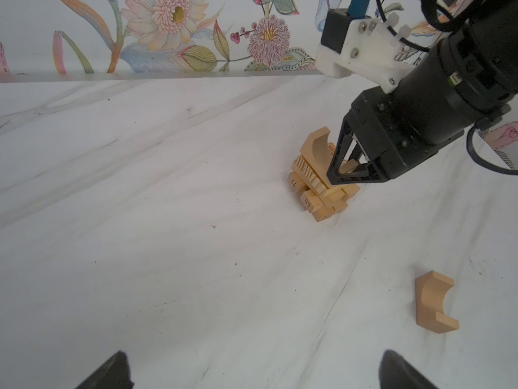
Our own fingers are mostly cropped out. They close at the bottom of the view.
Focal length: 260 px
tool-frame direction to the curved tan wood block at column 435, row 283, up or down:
Down.
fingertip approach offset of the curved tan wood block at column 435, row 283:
18 cm.
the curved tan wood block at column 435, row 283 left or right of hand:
Right.
